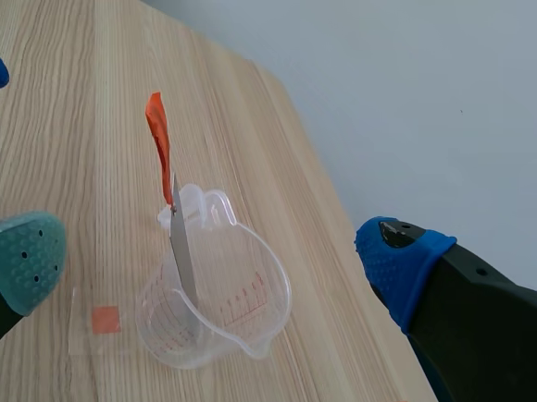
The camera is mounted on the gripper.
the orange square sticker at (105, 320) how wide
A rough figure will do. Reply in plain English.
19 mm or so.
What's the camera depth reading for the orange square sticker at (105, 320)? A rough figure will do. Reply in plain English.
Somewhere near 262 mm.
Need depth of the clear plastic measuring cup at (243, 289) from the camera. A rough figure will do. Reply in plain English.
Estimated at 278 mm.
